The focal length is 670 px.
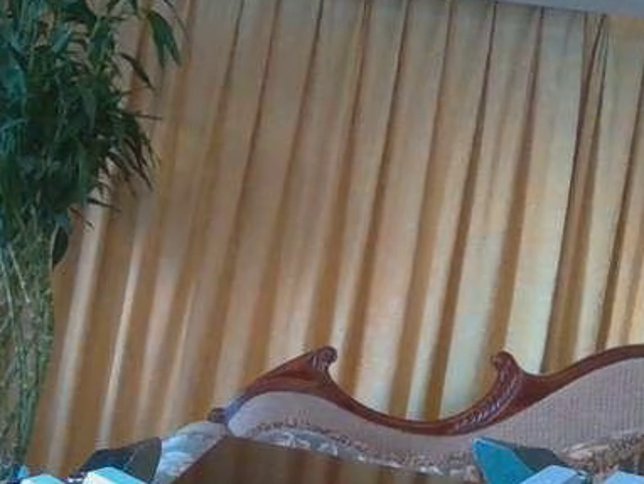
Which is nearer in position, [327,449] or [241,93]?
[327,449]

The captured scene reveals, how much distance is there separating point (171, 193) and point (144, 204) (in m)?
0.124

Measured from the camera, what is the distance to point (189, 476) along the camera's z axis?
0.729 meters

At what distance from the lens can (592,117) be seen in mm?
2745

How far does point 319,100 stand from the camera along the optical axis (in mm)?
2773

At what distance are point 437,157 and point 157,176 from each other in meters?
1.143

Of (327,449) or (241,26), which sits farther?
(241,26)

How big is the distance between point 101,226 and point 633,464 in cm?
211.5

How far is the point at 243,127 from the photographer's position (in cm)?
277.4

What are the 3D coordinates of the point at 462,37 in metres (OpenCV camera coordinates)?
(0.563, -0.816, 2.778)

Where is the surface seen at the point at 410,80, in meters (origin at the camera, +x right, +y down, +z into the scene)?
(0.354, -0.649, 2.768)

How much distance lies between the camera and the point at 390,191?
107.07 inches

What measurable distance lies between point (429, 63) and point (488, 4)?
1.091ft

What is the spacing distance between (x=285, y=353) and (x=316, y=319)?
18.3 cm

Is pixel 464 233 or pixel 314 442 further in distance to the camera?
pixel 464 233

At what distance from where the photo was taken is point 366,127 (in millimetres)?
2753

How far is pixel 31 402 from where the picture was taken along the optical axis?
2060 mm

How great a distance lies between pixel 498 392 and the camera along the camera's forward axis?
2.110 m

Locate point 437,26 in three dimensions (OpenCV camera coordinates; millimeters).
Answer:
(463, -867, 2788)

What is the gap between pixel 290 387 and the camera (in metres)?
2.093

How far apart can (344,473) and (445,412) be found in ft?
5.946
